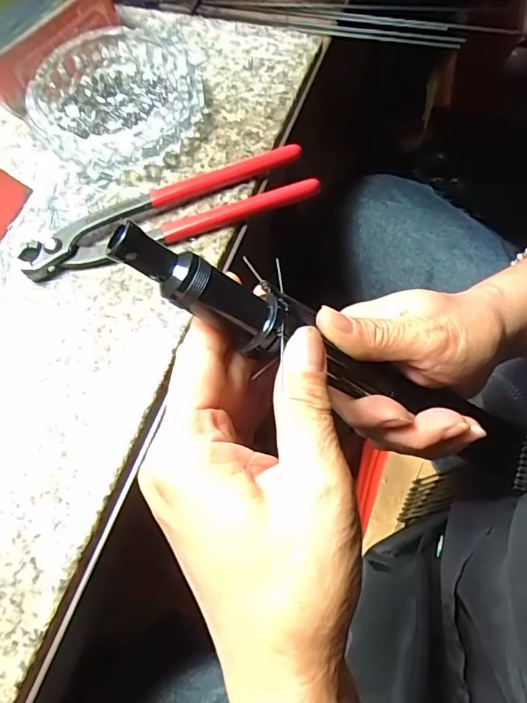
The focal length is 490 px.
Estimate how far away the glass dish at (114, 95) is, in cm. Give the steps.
Edge pixels: (25, 104), (204, 104)
True size across the view ≈ 13.2 cm
Size in the image = 204 − 25 = 179 px
Depth = focal length × true size ÷ size in the image = 490 × 13.2 ÷ 179 = 36.1 cm
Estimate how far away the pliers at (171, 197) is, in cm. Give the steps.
Edge pixels: (22, 273), (301, 148)
True size across the view ≈ 20.3 cm
Size in the image = √((301 − 22)² + (273 − 148)²) = 306 px
Depth = focal length × true size ÷ size in the image = 490 × 20.3 ÷ 306 = 32.5 cm
